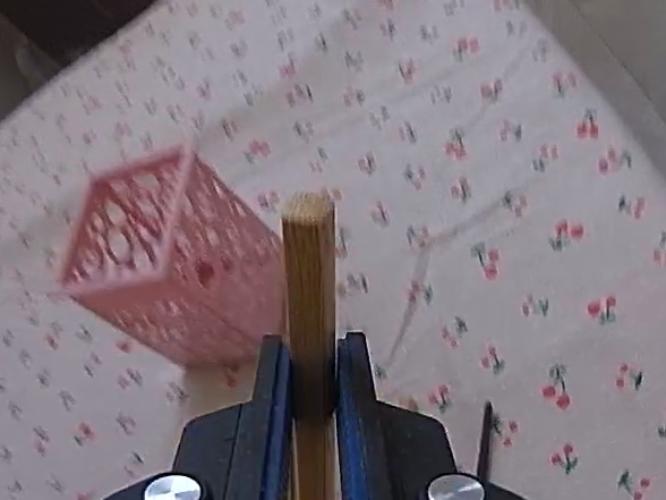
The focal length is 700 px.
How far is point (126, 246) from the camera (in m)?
0.362
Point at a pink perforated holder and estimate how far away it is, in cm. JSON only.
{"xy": [171, 260], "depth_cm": 30.0}
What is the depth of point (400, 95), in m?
0.433
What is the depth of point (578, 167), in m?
0.341
